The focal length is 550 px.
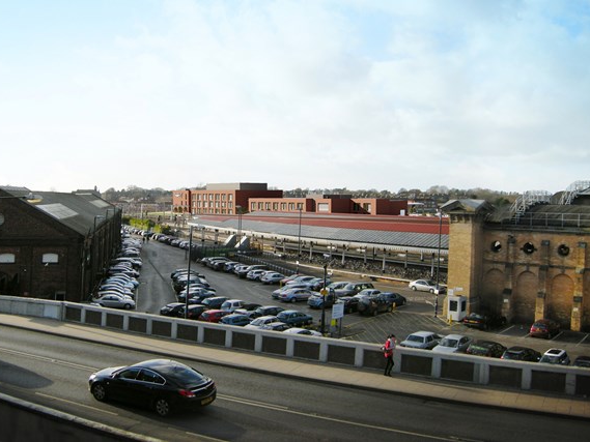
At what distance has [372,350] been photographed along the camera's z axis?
70.0 feet

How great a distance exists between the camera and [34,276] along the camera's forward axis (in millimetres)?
44520

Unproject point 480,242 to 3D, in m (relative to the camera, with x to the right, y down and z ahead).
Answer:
(15.65, 1.84, 46.51)

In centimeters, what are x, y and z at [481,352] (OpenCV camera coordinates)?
(986, 696, 2915)

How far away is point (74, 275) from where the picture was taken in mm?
45050

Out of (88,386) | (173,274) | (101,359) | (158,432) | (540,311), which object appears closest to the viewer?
(158,432)

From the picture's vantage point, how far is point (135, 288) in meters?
55.1

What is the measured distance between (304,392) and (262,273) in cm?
4383

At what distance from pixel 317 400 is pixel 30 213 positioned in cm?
3563

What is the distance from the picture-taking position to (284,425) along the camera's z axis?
15653 mm

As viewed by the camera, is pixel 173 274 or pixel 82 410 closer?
pixel 82 410

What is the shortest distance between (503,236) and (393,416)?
3314cm

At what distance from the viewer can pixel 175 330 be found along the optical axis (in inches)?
1033

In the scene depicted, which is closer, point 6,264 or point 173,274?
point 6,264

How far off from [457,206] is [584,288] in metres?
11.3

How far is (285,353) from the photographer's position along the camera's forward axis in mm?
23152

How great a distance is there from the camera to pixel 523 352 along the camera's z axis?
27828mm

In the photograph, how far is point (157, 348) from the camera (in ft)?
79.5

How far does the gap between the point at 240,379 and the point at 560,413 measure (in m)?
10.6

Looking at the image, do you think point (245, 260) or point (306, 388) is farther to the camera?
point (245, 260)

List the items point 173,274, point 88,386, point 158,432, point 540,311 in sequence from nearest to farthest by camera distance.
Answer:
point 158,432 → point 88,386 → point 540,311 → point 173,274

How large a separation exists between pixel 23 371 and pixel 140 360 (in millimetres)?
4367

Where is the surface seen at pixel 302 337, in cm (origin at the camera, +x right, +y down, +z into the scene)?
(30, 491, 2293)
